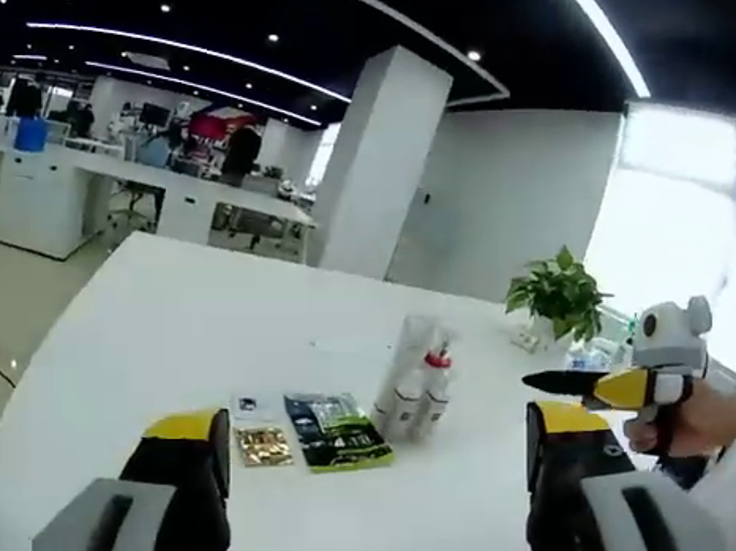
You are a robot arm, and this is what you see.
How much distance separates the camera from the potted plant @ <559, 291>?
0.97 m

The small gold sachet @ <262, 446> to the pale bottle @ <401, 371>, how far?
0.20 m

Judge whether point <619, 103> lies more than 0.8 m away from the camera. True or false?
True

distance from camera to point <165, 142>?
2.87 m

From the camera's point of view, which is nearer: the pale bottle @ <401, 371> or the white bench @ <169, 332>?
The pale bottle

